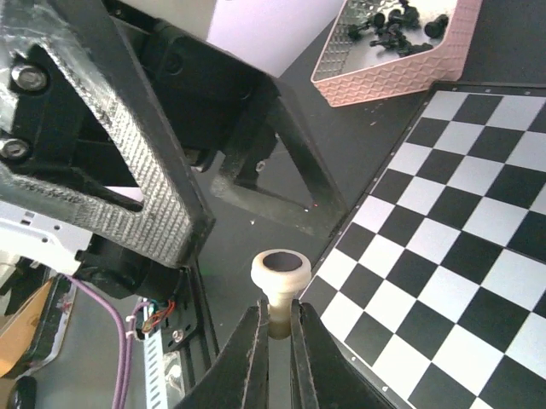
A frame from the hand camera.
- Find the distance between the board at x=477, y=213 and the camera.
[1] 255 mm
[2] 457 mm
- 1
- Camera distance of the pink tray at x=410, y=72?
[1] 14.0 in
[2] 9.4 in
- 1
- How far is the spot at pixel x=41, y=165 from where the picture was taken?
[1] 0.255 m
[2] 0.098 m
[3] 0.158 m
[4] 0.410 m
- 2
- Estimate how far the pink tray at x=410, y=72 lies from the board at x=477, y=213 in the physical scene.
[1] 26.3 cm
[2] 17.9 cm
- 2
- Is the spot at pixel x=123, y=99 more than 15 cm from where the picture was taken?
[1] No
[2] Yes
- 1
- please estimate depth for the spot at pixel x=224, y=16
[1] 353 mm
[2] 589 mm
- 2
